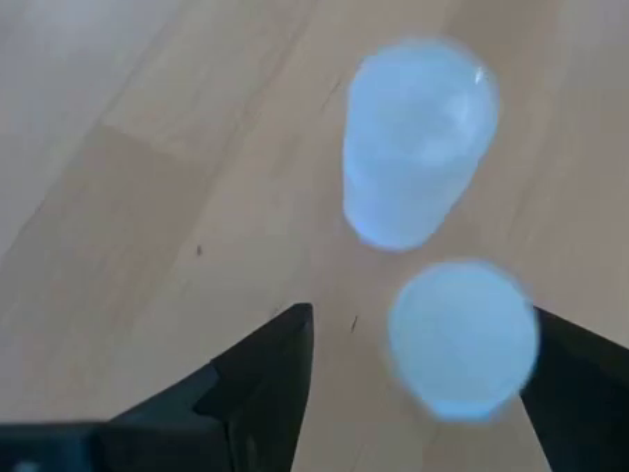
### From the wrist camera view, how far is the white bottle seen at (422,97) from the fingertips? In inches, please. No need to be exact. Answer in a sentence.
The gap between the jaw tips and the white bottle seen at (422,97) is about 2 in.

